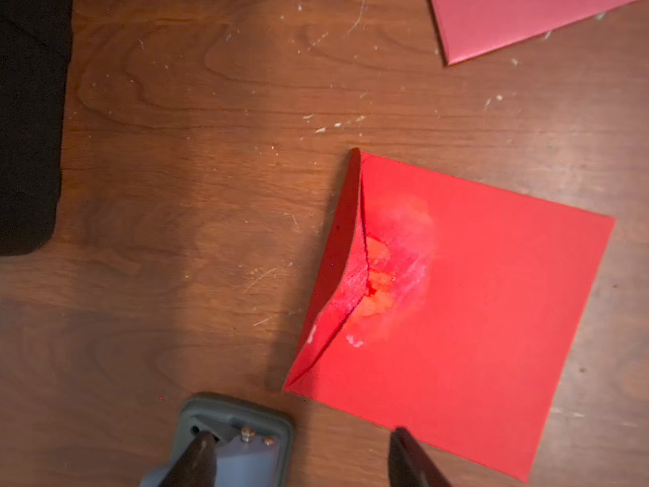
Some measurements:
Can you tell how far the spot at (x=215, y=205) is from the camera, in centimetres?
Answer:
20.8 cm
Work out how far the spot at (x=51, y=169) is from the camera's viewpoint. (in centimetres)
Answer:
20.5 cm
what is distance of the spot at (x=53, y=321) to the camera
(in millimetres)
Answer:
223 mm
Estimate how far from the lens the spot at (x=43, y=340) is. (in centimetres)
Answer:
22.4 cm
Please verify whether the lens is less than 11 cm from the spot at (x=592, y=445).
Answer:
no
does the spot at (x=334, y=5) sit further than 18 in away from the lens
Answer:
no
